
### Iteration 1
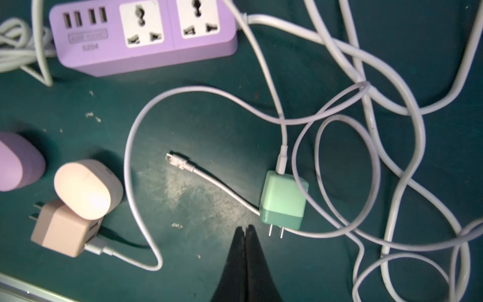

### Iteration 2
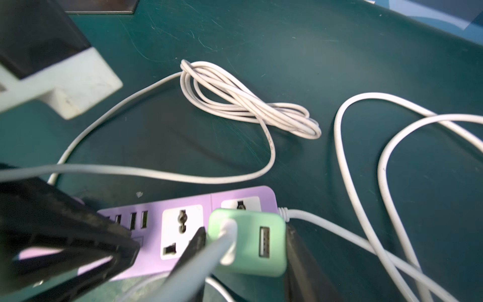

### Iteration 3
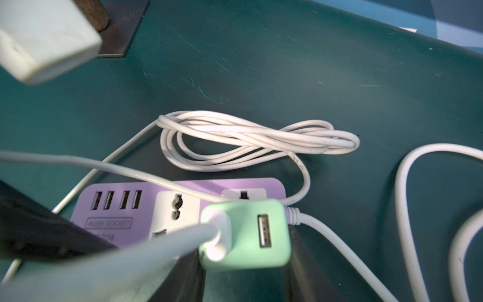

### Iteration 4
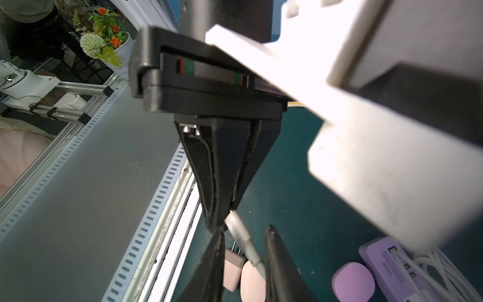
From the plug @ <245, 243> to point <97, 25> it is 75.0 cm.
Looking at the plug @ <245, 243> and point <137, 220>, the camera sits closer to the plug @ <245, 243>.
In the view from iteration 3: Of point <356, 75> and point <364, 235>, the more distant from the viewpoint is point <356, 75>.
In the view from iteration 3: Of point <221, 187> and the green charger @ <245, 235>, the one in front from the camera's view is the green charger @ <245, 235>.
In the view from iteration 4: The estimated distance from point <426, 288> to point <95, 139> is 80.8 cm.
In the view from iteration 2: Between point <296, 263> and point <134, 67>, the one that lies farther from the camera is point <134, 67>.
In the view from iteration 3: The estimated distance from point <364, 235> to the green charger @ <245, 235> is 11.8 cm.
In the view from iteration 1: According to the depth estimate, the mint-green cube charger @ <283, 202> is 16.8 cm from the camera.
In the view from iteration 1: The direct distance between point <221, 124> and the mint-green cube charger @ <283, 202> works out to 9.9 cm.
